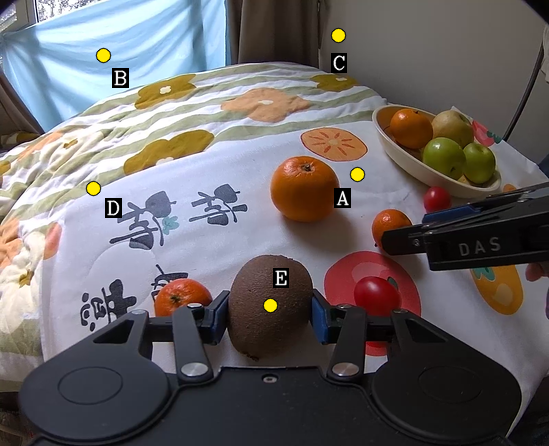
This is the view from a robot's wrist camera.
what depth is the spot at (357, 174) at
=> Approx. 26.3 centimetres.
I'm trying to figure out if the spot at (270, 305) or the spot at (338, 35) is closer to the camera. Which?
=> The spot at (270, 305).
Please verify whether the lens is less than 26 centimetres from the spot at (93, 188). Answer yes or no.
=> No.
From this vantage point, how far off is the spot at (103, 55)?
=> Approx. 87.2 centimetres.
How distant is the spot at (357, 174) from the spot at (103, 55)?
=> Approx. 146.8 centimetres.
